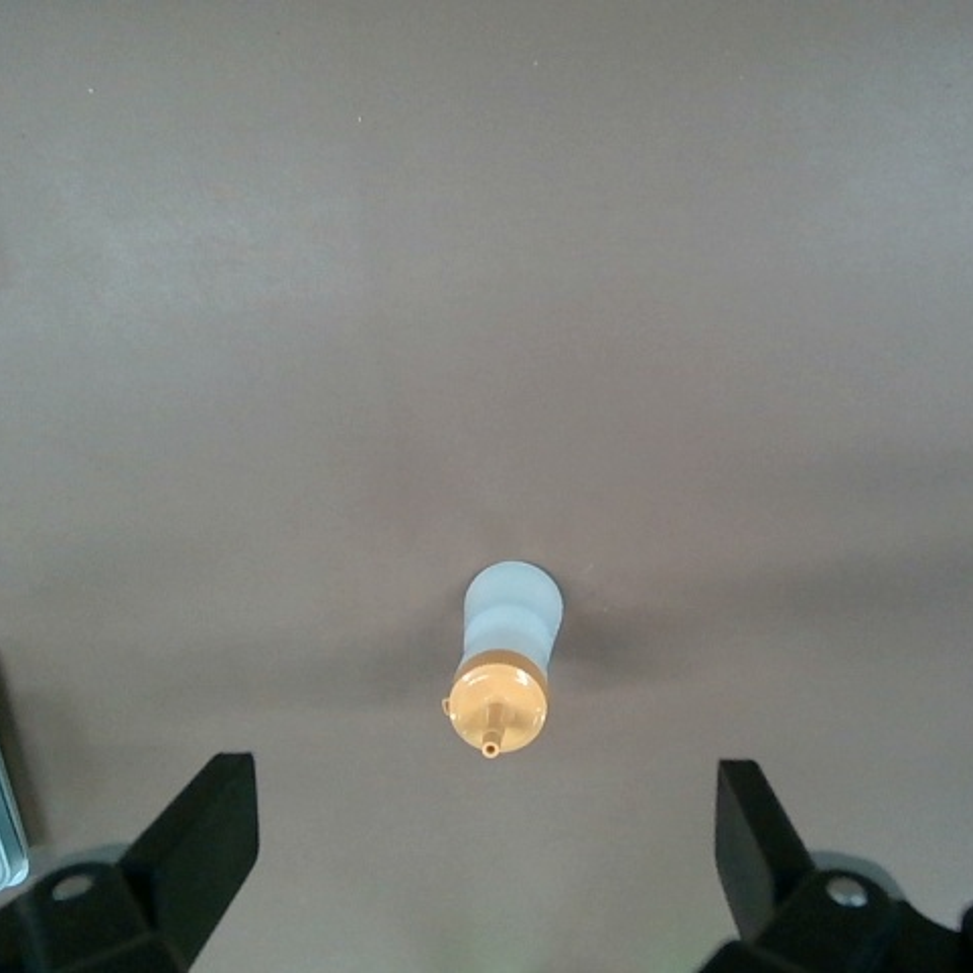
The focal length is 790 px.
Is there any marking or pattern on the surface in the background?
It is mostly plain, with a few tiny white specks and soft shadows.

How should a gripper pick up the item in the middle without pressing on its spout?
Grip it gently around the sides.

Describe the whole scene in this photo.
A pale blue bottle with a yellow-orange spouted lid stands on a plain grey-brown surface. Two black gripper fingers reach in from the bottom corners. Part of a clear or bluish object shows at the lower left edge.

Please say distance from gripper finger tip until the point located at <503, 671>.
About 25.5 cm.

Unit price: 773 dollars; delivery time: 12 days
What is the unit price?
773 dollars

